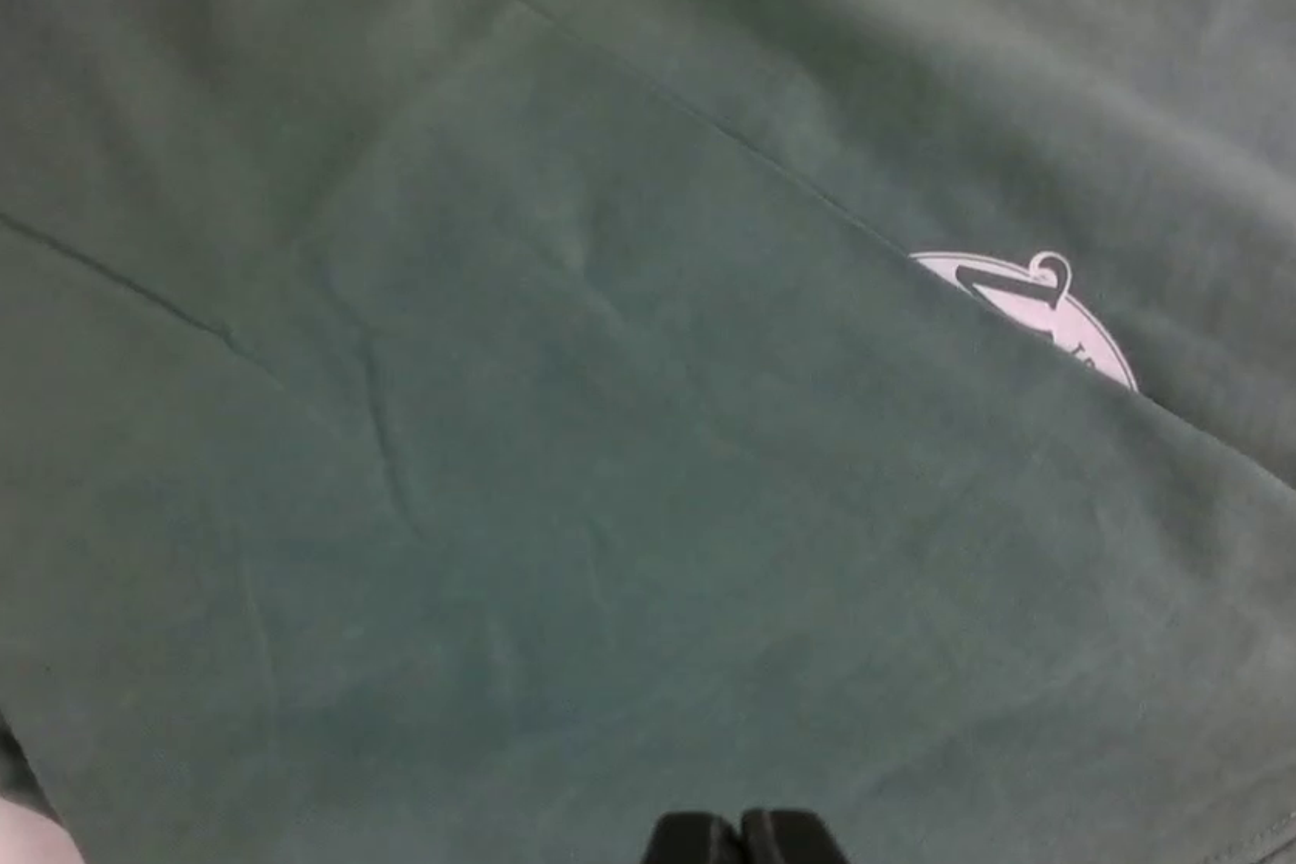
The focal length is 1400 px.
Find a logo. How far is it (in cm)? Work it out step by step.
Position in the image: (1033, 301)
Endpoints: (1023, 324), (1062, 257)
Size in pixels = √((1062 - 1023)² + (324 - 257)²) = 78 px
True size ≈ 1.7 cm
Distance from the camera = focal length × true size / size in pixels = 1400 × 1.7 / 78 = 30.5 cm
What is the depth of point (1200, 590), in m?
0.271
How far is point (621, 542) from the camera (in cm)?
27.9
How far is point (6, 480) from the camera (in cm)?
28.8
